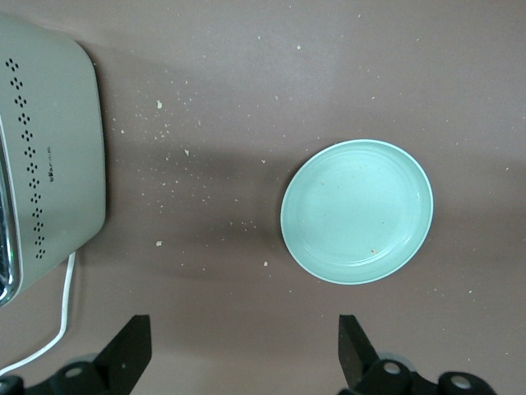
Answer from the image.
> Is the mint-green plate at x=357, y=209 closer to the image's left edge than to its right edge?
a: no b: yes
a
> In an image editor, if I drag the gripper horizontally until it overlaps the toaster at x=50, y=164, which direction, right or left, do I drag?
a: left b: right
a
> Hooking the toaster at x=50, y=164 and towing it leftward across the picture would take it which way, away from the centre or toward the centre?
a: toward the centre b: away from the centre
b
